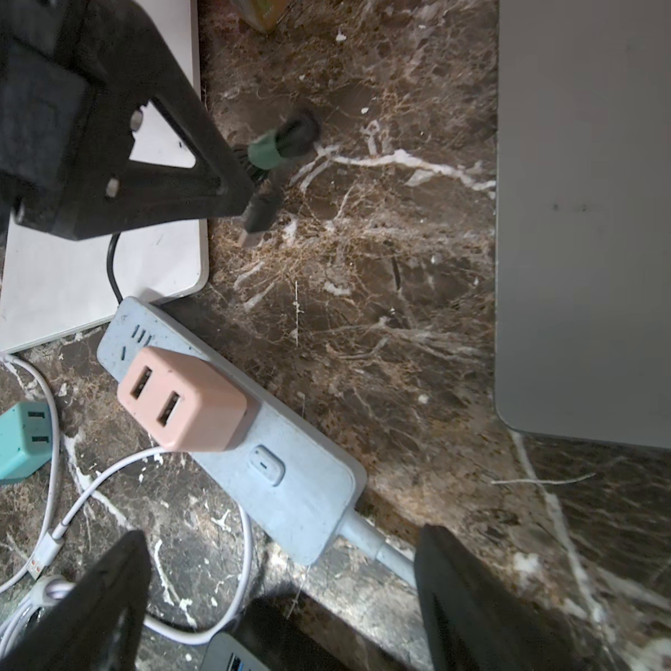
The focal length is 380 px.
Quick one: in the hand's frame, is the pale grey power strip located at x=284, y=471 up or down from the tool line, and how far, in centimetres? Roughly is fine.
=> Down by 4 centimetres.
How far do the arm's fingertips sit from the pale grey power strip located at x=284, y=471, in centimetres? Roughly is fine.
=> 7 centimetres.
